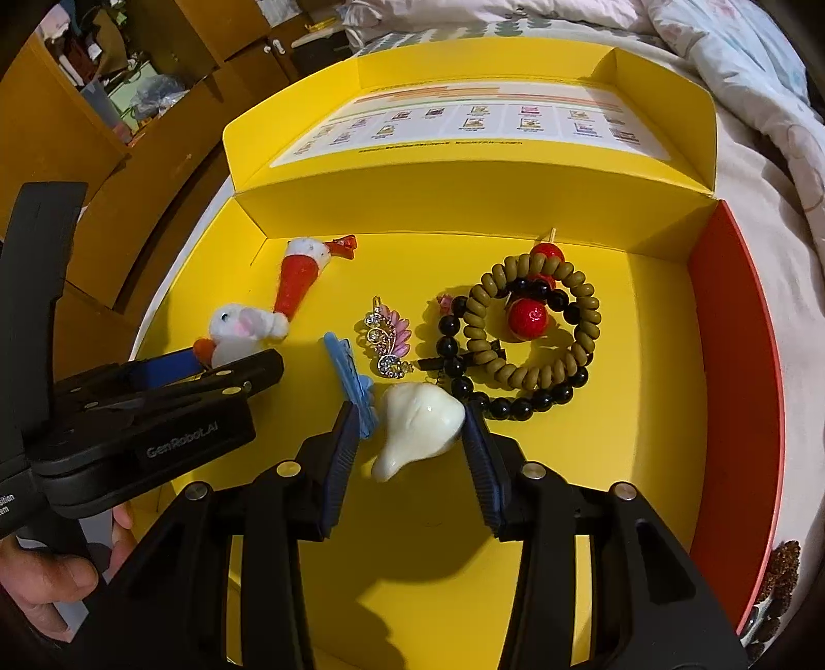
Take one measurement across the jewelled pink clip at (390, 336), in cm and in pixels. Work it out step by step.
True span ≈ 2.3 cm
Opposite edges: (366, 341), (411, 332)
Apparent span = √((411 − 366)² + (341 − 332)²) = 46 px
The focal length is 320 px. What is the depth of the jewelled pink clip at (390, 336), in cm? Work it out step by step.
Depth = focal length × true span ÷ apparent span = 320 × 2.3 ÷ 46 = 16.0 cm
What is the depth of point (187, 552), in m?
0.044
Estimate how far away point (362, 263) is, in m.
0.197
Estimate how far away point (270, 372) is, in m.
0.148
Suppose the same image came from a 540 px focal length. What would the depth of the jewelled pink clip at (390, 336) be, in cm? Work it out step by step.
Depth = focal length × true span ÷ apparent span = 540 × 2.3 ÷ 46 = 27.0 cm
